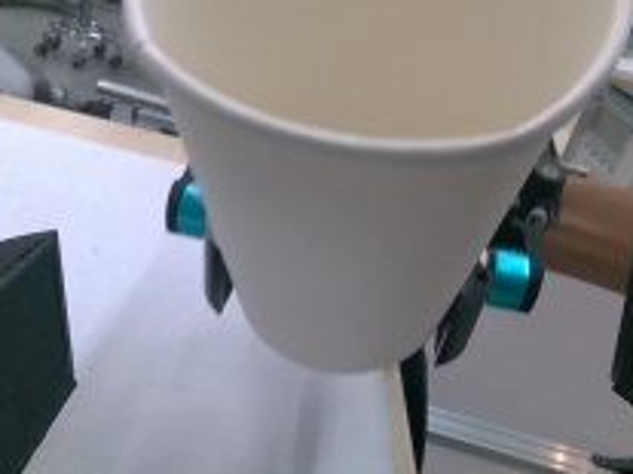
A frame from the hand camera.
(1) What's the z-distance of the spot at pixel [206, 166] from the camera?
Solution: 9.5cm.
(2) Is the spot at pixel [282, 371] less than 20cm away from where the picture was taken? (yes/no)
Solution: No.
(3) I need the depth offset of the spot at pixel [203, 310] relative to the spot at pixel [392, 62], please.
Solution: 23.0cm.
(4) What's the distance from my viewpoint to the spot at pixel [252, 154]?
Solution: 8.3cm.
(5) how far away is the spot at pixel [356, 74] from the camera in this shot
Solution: 12.9cm.
